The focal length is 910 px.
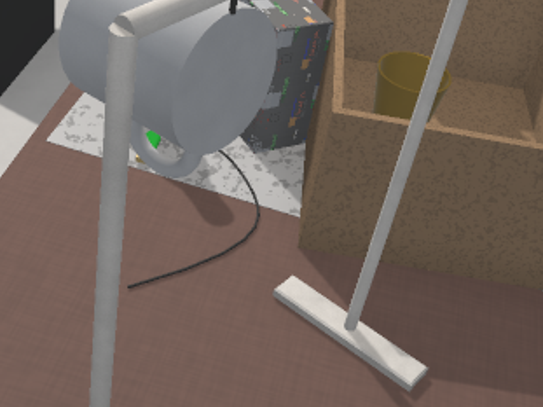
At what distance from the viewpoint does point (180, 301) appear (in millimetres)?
860

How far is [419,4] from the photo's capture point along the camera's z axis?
3.905 feet

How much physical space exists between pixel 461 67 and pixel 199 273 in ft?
1.77

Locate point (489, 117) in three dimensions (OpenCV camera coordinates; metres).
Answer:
(0.280, -0.110, 1.190)

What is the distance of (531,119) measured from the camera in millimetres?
1199

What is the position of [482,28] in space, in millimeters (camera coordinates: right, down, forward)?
(274, -226, 1206)

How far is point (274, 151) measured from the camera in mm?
1065

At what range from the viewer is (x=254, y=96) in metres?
0.47

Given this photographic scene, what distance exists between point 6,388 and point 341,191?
0.36 m

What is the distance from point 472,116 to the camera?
1187 mm

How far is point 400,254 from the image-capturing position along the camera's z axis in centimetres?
94.0

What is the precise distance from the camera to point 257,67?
18.10 inches

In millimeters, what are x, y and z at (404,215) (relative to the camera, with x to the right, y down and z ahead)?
(131, 12, 908)

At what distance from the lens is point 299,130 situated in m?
1.06

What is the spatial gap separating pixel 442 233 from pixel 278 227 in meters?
0.17
